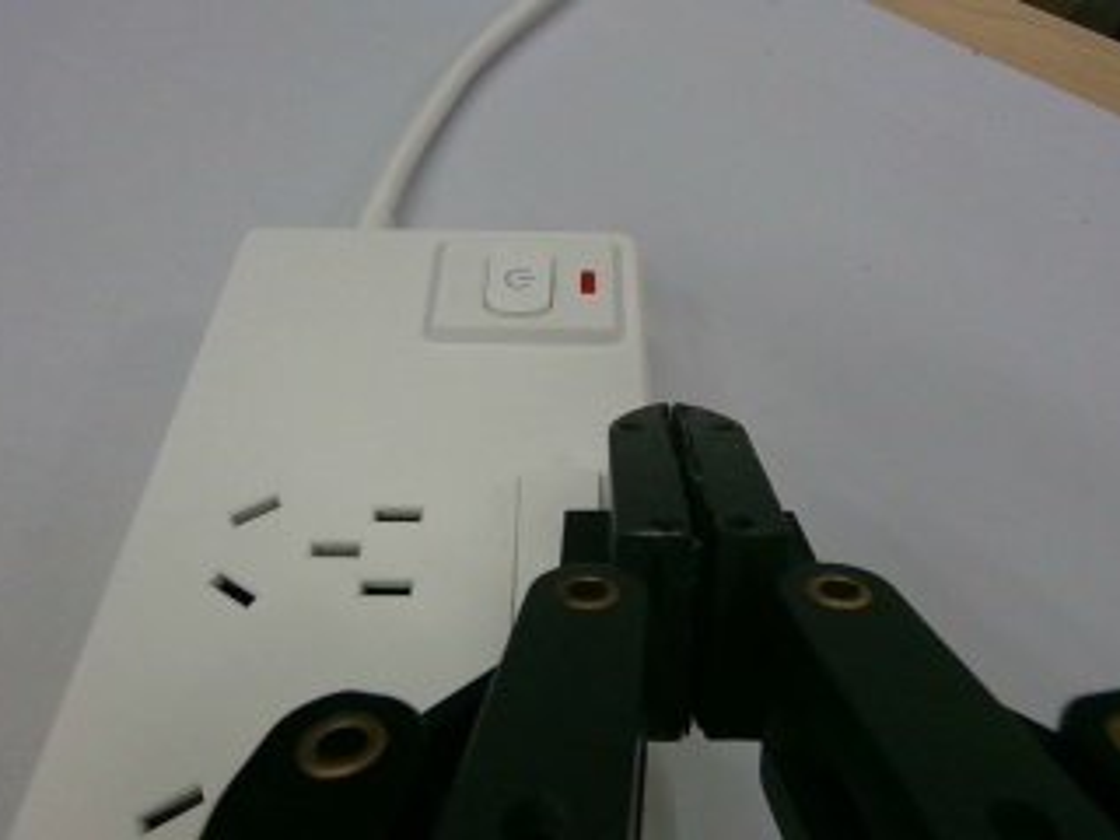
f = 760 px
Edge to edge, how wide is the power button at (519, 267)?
approx. 0.013 m
